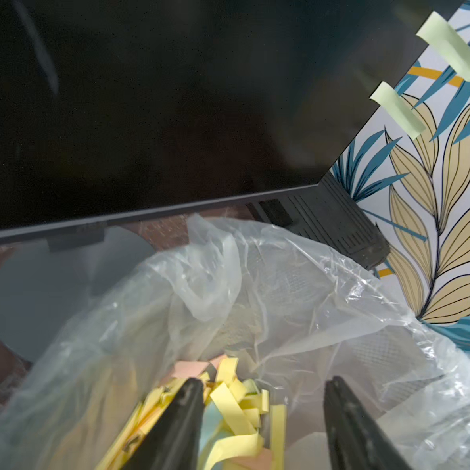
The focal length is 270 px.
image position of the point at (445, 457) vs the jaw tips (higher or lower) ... lower
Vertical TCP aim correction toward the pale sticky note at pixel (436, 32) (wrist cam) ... up
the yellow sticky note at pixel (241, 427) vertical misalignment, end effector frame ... 22 cm down
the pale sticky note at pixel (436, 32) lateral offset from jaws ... 16 cm right
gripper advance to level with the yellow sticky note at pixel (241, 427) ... 11 cm
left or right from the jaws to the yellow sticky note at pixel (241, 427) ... left
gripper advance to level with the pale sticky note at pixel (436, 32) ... 24 cm
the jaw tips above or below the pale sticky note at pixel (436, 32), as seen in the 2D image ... below
